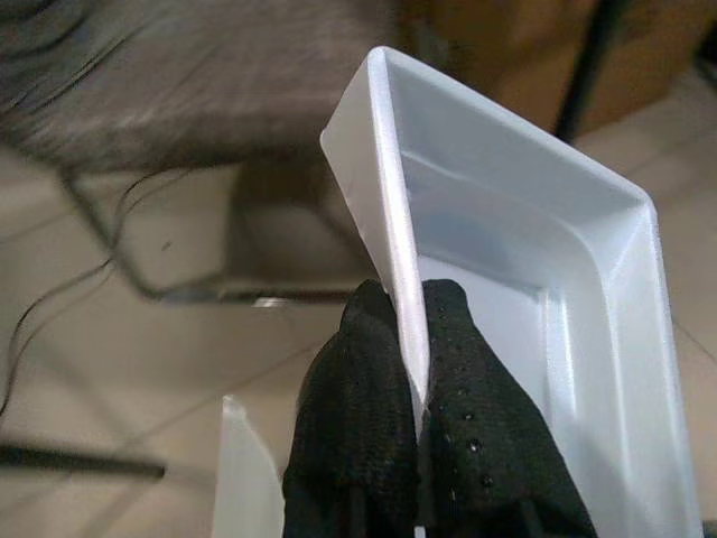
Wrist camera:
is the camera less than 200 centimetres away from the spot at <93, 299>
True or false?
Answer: true
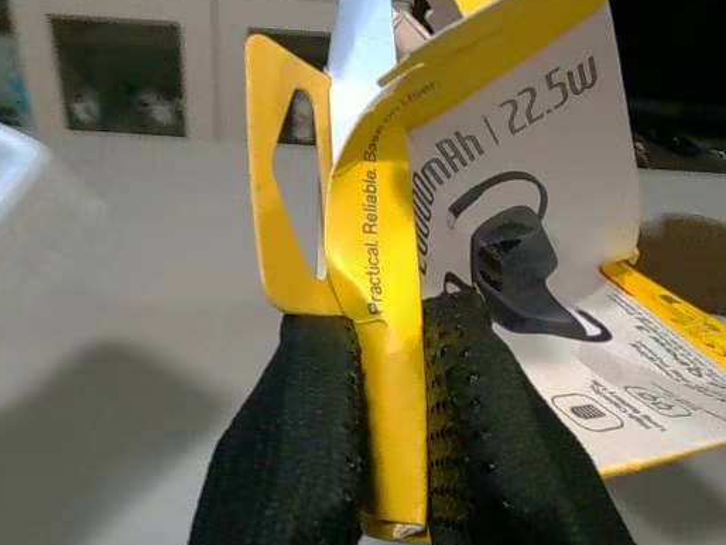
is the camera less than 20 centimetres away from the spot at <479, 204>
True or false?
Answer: true
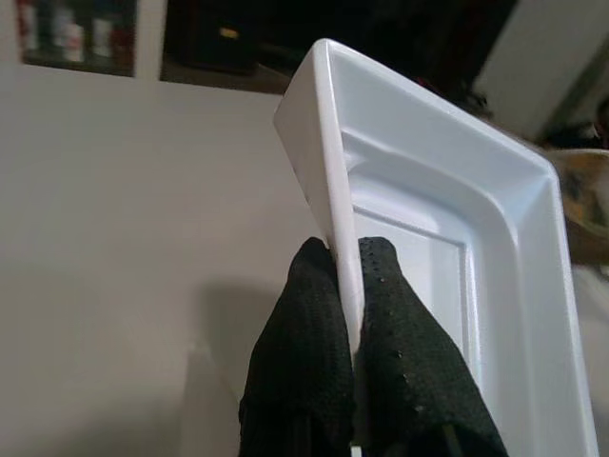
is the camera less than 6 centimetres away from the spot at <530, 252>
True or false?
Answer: false
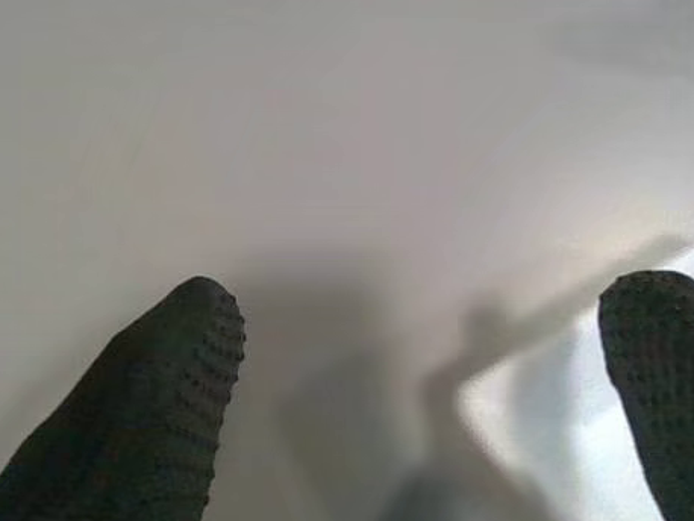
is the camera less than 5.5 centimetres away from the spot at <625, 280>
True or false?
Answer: false
